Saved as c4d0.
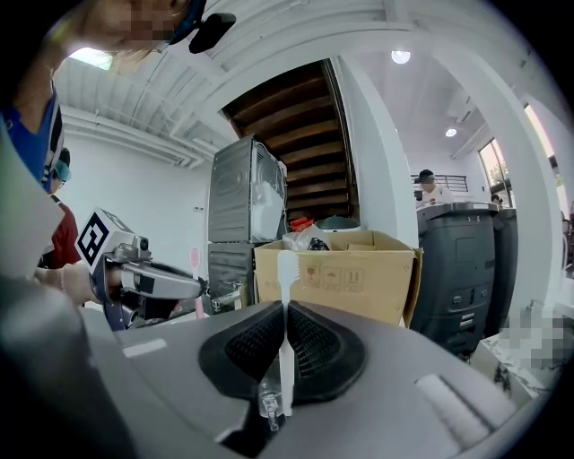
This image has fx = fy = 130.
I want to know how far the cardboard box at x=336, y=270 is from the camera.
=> 35.5 centimeters, roughly.
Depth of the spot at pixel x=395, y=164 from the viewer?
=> Approximately 47.9 centimeters.
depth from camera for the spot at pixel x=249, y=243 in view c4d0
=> The spot at pixel x=249, y=243 in view c4d0 sits about 87.8 centimeters away.
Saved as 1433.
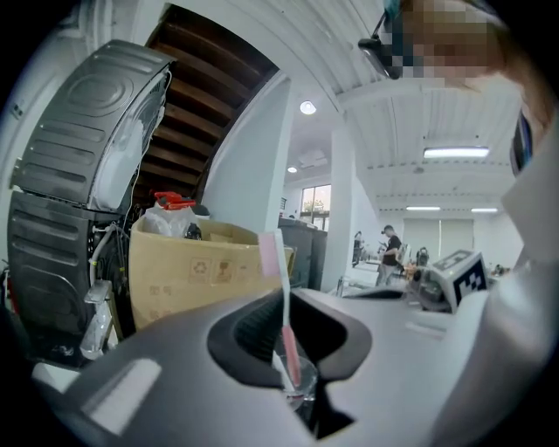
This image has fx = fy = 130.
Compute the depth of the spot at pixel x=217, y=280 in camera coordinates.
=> Maybe 31.9 centimeters.
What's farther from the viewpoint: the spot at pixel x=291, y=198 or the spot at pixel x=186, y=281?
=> That would be the spot at pixel x=291, y=198.
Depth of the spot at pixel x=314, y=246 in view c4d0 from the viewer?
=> 62.9 centimeters from the camera.
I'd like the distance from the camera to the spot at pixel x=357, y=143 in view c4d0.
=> 128.3 centimeters, roughly.
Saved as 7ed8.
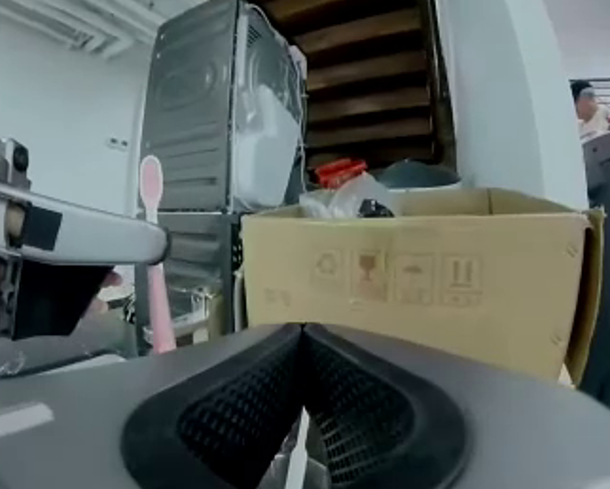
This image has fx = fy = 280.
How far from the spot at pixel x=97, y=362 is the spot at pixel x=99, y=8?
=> That's roughly 236.9 centimeters.
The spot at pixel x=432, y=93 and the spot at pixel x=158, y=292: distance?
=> Around 208.5 centimeters, point to point.
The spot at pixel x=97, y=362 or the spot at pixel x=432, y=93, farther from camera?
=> I think the spot at pixel x=432, y=93.
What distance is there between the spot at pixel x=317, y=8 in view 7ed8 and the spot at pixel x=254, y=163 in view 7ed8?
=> approx 123.6 centimeters
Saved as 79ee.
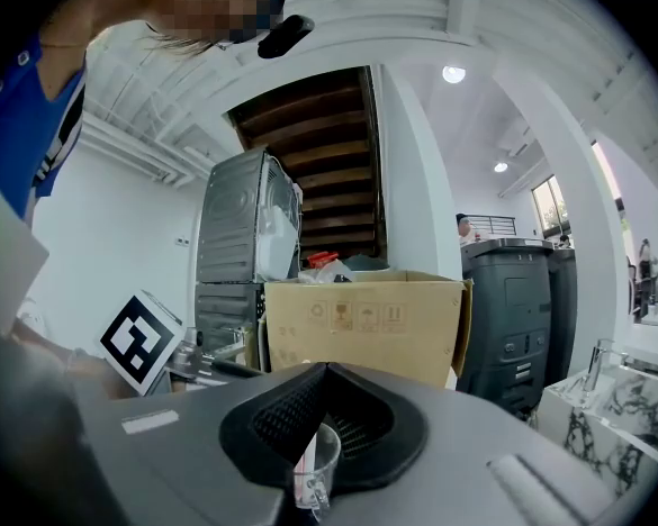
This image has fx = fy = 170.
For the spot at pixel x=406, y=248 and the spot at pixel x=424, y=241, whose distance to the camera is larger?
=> That would be the spot at pixel x=406, y=248.
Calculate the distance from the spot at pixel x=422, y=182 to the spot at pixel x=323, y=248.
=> Somewhere around 200.4 centimeters.
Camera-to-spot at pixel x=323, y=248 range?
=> The depth is 260.4 centimeters.
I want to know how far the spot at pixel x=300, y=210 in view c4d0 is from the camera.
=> Looks like 259.5 centimeters.
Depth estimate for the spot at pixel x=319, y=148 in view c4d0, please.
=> The spot at pixel x=319, y=148 in view c4d0 sits about 156.9 centimeters away.
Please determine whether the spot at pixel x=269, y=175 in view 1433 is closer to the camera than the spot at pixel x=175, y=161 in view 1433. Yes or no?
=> yes
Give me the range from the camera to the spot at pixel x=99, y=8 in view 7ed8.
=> Roughly 136.3 centimeters from the viewpoint.
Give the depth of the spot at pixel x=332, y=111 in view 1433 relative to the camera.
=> That's 122.0 centimeters.
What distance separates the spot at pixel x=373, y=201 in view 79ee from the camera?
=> Looks like 188.6 centimeters.
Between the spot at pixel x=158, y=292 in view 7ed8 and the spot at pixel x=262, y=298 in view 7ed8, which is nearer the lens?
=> The spot at pixel x=158, y=292 in view 7ed8 is closer to the camera.
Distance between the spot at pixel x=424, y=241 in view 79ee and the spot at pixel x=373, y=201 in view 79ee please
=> 133.0 centimeters or so.
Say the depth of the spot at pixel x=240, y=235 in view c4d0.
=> Approximately 90.0 centimeters.
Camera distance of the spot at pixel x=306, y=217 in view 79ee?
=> I'd estimate 227.8 centimeters.
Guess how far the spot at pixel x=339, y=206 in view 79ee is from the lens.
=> Somewhere near 198.8 centimeters.
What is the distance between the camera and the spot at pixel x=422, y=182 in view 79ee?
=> Close to 66.8 centimeters.
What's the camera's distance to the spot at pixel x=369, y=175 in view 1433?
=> Maybe 281.9 centimeters.
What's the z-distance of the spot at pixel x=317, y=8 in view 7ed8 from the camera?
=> Estimated at 132.9 centimeters.
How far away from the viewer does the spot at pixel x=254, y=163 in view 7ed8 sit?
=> 89.0 centimeters or so.
